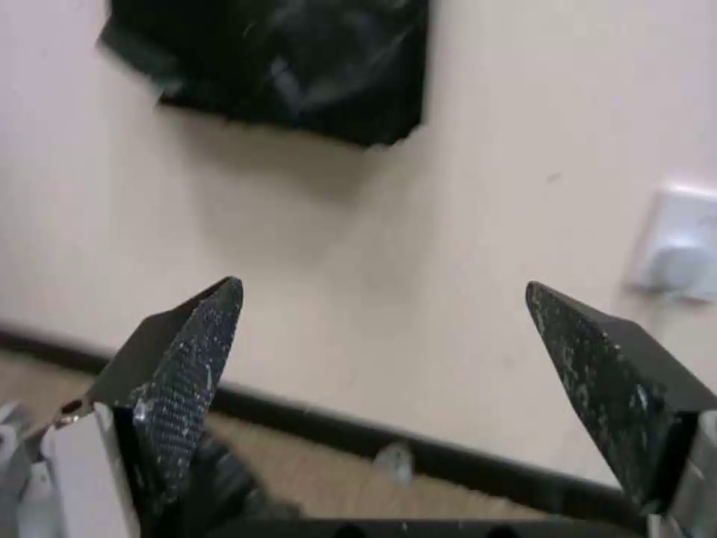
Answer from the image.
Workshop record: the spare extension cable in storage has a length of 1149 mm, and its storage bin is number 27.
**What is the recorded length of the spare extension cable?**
1149 mm.

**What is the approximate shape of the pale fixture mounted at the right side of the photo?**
Roughly square.

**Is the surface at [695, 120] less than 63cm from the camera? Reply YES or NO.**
YES

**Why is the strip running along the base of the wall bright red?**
It is not red; it is dark, nearly black.

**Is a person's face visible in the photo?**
No, it is not.

